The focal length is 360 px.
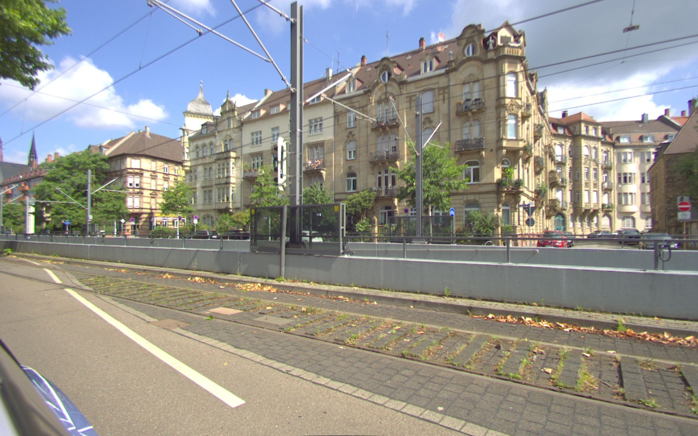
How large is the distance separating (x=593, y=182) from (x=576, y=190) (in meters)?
3.52

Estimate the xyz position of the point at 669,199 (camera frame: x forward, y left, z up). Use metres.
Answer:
(38.47, -34.53, 1.81)

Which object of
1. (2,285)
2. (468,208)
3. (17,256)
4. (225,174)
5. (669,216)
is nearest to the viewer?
(2,285)

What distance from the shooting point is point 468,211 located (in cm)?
3328

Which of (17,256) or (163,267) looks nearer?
(163,267)

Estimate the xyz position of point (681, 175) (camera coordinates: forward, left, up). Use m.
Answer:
(37.92, -35.34, 4.20)

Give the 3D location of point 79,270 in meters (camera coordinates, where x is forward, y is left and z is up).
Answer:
(13.92, 10.16, -2.00)

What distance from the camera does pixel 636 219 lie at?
209ft

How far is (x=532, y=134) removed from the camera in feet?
130

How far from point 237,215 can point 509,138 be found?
36.0 m

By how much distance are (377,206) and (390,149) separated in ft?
19.3

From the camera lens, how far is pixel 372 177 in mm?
38777

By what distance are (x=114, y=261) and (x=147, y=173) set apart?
2576 inches

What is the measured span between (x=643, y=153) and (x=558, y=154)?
18.1m

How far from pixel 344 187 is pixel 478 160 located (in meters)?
14.8

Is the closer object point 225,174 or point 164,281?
point 164,281

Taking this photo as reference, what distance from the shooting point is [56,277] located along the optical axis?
38.9 ft

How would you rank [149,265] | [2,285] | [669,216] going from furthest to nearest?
[669,216]
[149,265]
[2,285]

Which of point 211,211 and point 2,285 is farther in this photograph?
point 211,211

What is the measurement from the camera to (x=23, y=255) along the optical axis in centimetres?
2079

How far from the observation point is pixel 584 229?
200 ft

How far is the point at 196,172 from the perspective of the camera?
57.4m

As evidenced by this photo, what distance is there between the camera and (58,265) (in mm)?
15992
